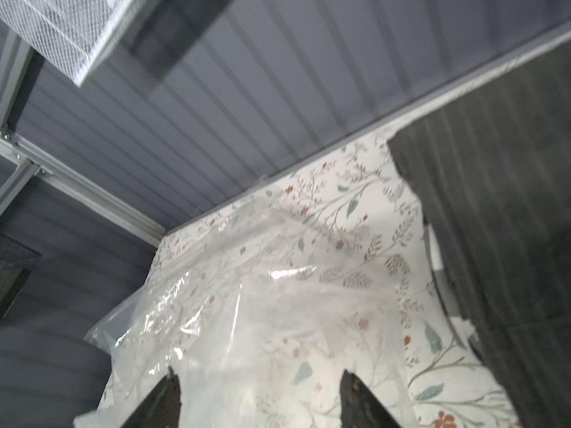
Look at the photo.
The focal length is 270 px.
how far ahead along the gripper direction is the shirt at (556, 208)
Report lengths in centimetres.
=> The shirt at (556, 208) is 7.8 centimetres ahead.
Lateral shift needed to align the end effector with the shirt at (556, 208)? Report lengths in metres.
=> Maybe 0.161 metres to the right.
